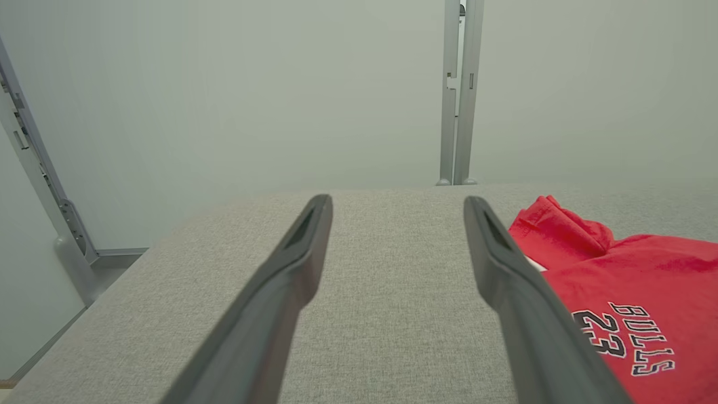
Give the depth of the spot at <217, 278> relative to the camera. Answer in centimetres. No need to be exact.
36 cm.
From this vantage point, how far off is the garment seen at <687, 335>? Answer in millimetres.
210 mm.
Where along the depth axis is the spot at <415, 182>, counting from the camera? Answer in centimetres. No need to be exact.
84 cm.
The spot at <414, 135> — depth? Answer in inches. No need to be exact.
31 in.
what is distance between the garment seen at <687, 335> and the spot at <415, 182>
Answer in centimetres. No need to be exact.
66 cm.
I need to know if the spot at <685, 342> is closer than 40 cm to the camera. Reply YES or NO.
YES.
